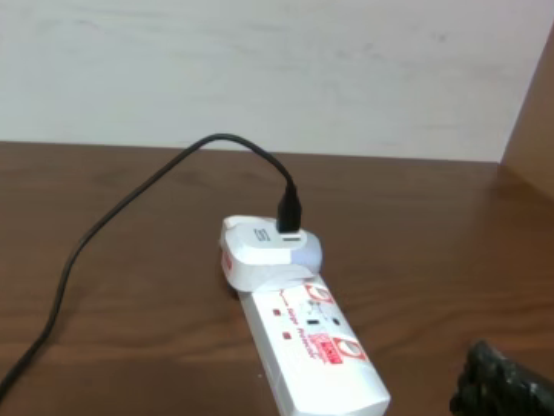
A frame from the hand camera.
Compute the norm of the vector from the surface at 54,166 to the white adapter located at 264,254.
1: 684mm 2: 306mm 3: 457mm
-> 2: 306mm
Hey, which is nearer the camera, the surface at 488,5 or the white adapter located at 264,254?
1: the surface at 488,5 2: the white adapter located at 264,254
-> 2: the white adapter located at 264,254
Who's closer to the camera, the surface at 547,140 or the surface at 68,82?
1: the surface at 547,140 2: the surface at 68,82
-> 2: the surface at 68,82
